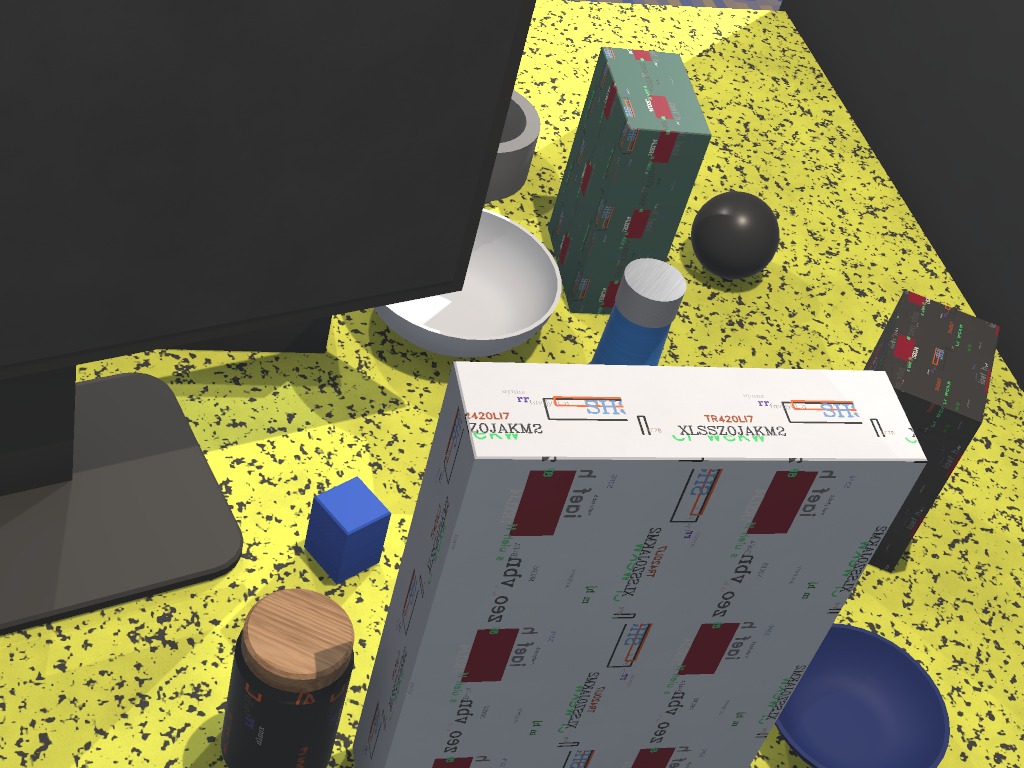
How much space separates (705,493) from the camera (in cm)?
68.8

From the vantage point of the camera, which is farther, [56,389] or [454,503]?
[56,389]

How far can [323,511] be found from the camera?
3.097ft

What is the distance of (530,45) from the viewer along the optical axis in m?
1.430

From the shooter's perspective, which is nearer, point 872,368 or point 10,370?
point 10,370

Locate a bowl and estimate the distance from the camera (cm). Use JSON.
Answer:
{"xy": [865, 706], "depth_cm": 98.1}

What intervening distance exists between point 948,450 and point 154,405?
1.631 feet

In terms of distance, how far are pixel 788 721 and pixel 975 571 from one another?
21.1 centimetres

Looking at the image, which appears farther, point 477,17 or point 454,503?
point 477,17

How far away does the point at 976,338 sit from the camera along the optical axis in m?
1.023

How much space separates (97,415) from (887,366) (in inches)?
19.30

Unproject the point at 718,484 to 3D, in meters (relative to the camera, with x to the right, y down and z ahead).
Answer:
(0.088, 0.043, 0.686)

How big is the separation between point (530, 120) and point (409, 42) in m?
0.439

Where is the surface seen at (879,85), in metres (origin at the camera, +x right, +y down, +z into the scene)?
(0.323, -0.262, 1.413)

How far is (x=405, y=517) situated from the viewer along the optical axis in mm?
1014

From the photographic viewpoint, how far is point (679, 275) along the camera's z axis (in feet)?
2.485

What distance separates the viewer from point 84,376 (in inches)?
40.96

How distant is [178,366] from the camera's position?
3.492 feet
